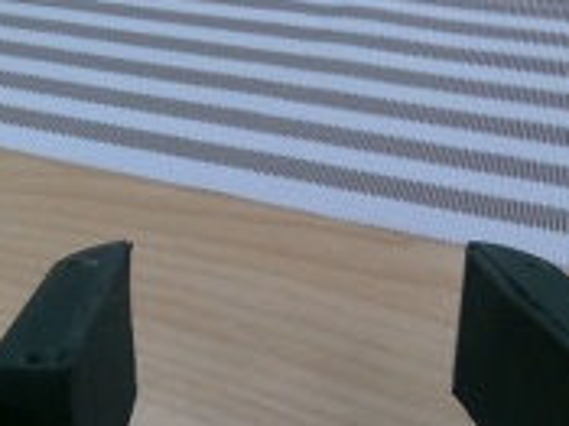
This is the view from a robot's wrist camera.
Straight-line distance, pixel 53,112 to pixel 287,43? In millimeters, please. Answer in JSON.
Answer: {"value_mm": 107}
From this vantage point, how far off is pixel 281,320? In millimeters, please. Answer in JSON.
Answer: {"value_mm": 210}
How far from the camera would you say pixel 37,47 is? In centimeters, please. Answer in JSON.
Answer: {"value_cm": 33.0}
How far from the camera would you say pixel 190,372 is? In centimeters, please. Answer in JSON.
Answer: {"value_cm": 19.7}
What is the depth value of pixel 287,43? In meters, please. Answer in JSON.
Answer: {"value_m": 0.322}
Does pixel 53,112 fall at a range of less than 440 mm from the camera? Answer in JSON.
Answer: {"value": true}
